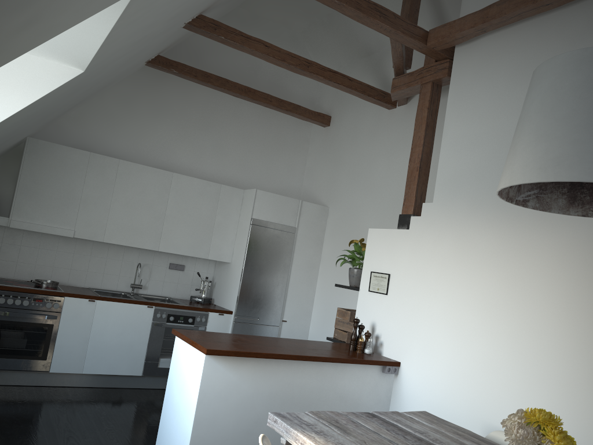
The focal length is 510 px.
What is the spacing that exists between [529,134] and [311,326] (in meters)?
4.84

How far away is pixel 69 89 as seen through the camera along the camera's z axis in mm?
3839

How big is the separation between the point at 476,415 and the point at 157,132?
15.2 feet

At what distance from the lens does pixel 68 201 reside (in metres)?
5.27

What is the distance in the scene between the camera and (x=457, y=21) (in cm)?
397

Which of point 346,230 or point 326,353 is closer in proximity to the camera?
point 326,353

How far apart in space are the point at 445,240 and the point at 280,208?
2.63 metres

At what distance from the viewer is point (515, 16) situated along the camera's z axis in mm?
3570

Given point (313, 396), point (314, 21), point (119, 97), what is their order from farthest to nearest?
point (314, 21) → point (119, 97) → point (313, 396)

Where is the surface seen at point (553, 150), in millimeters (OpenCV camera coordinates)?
(895, -251, 1789)

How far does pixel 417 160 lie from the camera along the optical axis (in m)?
4.46

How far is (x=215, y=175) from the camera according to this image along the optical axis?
6583 mm

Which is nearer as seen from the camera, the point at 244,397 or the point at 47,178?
the point at 244,397

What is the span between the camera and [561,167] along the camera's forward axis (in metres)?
1.75

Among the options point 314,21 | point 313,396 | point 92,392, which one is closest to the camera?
point 313,396

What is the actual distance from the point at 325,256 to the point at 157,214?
211 centimetres

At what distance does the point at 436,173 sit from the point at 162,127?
329 centimetres

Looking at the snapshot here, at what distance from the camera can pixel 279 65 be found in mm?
5133

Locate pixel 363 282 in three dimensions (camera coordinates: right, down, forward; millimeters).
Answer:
(615, 551, 4721)

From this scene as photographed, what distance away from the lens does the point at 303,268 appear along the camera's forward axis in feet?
21.0

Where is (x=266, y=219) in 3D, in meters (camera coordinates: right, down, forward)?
(-0.36, -0.04, 6.12)

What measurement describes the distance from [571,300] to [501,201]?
2.77 feet

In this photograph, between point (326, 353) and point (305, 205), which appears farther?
point (305, 205)
